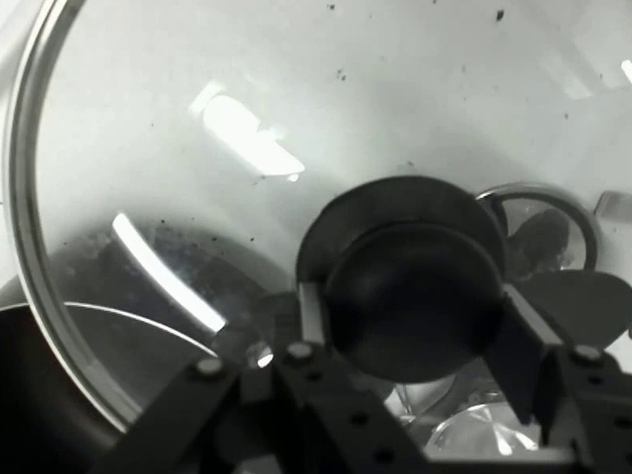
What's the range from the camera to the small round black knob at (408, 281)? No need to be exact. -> About 15 cm.
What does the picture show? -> A close view of a dark gripper at the black knob of a clear, metal-rimmed lid, with a pale surface and some dark and shiny items visible around and through it.
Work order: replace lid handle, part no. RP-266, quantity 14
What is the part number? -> RP-266
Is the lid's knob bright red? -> No, the knob is black.
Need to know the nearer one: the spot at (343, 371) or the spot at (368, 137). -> The spot at (343, 371).
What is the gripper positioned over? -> A clear glass lid
